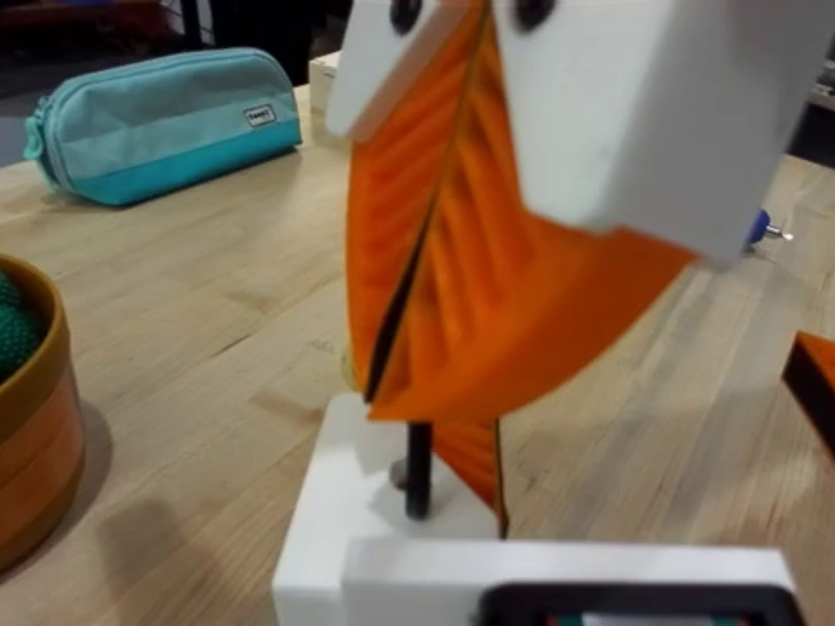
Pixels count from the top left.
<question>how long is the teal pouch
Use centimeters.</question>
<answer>Best guess, 22.1 cm.</answer>
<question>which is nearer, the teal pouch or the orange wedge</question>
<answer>The orange wedge is closer.</answer>
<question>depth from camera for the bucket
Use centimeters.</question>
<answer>It's roughly 24.3 cm from the lens.</answer>
